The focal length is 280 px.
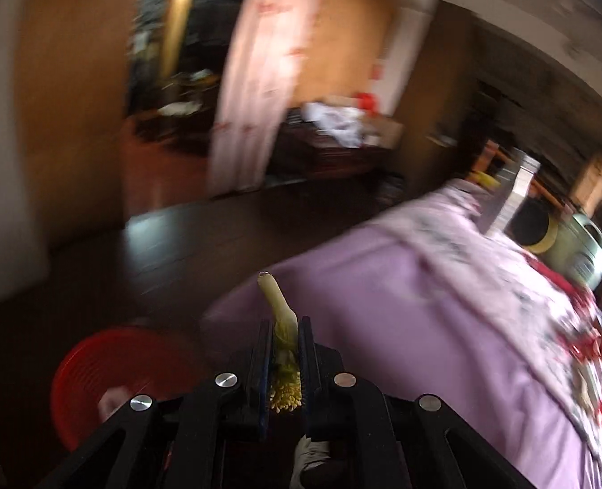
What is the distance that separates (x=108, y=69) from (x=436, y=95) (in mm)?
2456

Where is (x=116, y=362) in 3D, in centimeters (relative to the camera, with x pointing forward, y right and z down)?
(33.2, -28.8, 18.3)

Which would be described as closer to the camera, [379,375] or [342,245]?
[379,375]

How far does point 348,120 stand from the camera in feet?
6.054

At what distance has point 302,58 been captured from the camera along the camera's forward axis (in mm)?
1571

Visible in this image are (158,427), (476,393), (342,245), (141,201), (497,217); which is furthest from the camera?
(141,201)

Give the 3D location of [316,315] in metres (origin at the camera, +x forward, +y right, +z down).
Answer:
(0.214, 0.012, 0.056)

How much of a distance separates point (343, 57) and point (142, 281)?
2.143 meters

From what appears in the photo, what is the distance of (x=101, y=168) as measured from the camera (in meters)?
1.136

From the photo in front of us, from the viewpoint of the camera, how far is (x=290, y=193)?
6.818 ft

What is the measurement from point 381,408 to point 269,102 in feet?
6.227

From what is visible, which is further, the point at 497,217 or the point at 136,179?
the point at 136,179

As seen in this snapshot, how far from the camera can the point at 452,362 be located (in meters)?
0.212

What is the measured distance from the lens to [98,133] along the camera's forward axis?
101.9cm

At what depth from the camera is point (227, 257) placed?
4.557 feet

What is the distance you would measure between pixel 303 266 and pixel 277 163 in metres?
1.868

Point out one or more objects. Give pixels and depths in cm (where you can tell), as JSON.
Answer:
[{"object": "blurred steel bottle", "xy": [514, 199], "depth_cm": 45.9}, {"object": "green rice cooker", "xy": [586, 248]}, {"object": "dark floor", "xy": [179, 248], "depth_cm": 132.7}, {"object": "red ribbed bin", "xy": [106, 382], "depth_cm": 32.9}, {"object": "lilac floral cloth", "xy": [420, 310], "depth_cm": 25.3}]

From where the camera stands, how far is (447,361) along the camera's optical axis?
0.212 m
